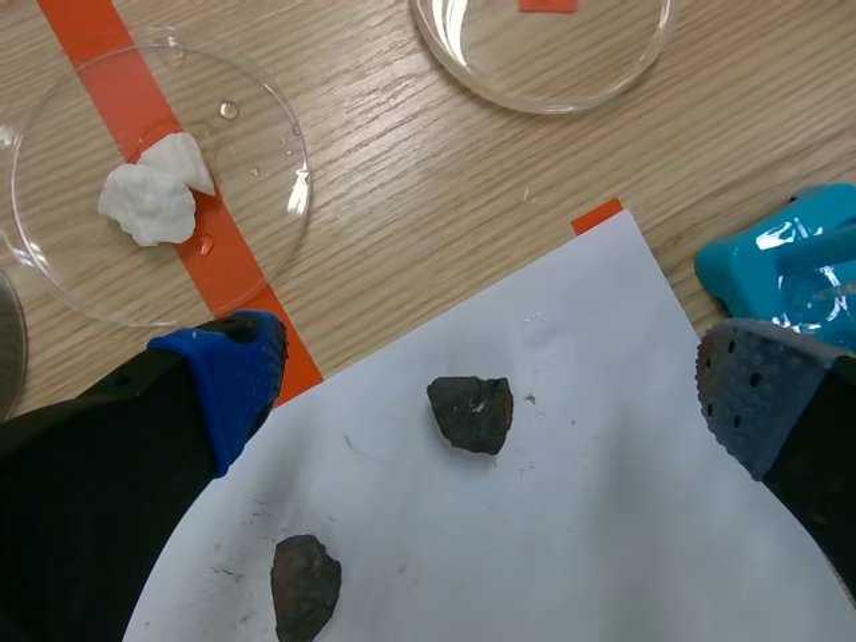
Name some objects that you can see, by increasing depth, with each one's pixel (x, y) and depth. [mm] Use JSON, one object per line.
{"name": "dark rock", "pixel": [305, 581], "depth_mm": 143}
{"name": "white rock", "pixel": [151, 205], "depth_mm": 150}
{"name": "dark rock", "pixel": [474, 413], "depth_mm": 150}
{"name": "white rock", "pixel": [178, 154], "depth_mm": 152}
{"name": "round metal object", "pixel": [12, 327], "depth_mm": 155}
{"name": "orange tape strip", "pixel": [122, 88], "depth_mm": 164}
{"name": "clear petri dish", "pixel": [250, 137], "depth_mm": 167}
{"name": "white paper sheet", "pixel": [610, 511], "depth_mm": 170}
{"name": "clear petri dish", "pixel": [514, 58], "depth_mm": 177}
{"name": "orange tape strip", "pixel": [613, 207], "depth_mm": 178}

